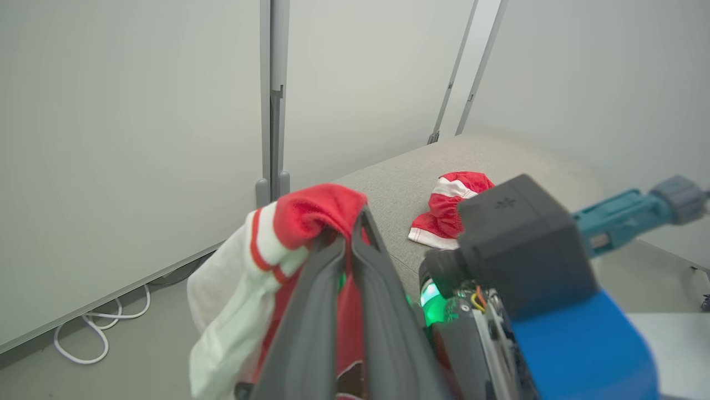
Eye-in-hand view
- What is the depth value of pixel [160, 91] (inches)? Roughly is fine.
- 20 inches.
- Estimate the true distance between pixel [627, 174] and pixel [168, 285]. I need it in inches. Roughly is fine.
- 67 inches.
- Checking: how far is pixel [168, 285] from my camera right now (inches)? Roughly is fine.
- 28 inches.
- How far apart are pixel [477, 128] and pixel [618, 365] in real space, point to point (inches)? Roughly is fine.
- 62 inches.
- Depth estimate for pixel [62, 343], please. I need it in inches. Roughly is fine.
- 21 inches.
